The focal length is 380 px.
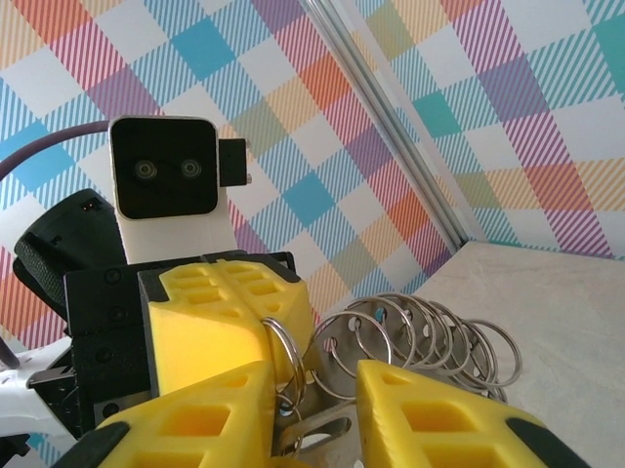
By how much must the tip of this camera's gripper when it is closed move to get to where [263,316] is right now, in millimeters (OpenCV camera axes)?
(-13, -14, 7)

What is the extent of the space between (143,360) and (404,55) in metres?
0.703

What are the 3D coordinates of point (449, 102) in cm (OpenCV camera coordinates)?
(25.5, -23.8, 68.5)

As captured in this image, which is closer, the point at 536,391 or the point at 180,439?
the point at 180,439

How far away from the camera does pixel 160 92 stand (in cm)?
69.7

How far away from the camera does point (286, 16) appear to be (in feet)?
2.498

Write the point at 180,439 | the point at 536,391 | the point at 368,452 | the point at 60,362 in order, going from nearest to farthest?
the point at 180,439, the point at 368,452, the point at 60,362, the point at 536,391

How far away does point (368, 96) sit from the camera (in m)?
0.817

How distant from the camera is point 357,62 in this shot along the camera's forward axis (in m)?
0.796

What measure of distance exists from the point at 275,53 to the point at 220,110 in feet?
0.538

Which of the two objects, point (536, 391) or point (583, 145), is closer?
point (536, 391)

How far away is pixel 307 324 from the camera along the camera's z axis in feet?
0.382

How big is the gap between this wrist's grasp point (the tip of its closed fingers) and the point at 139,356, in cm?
9.6

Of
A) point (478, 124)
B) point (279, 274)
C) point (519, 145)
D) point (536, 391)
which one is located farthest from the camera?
point (478, 124)

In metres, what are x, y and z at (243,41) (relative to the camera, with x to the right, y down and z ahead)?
(-0.124, -0.376, 0.739)

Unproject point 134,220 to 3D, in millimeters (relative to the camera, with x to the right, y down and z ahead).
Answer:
(-74, -6, 162)

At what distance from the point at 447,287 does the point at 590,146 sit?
35.8 centimetres

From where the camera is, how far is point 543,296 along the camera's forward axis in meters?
0.610

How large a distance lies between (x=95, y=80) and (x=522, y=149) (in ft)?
2.406

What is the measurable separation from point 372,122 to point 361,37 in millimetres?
171

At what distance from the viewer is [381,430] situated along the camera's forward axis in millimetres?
65

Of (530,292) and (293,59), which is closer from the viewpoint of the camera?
(530,292)

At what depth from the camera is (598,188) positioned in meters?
0.556

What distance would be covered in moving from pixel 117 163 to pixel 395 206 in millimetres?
779

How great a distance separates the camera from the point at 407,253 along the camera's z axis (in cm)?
90.1

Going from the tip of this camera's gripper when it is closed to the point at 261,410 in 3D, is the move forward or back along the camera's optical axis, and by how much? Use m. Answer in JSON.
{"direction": "back", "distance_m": 0.018}

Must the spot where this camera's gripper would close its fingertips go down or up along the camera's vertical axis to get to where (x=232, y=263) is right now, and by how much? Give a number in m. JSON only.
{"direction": "up", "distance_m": 0.024}
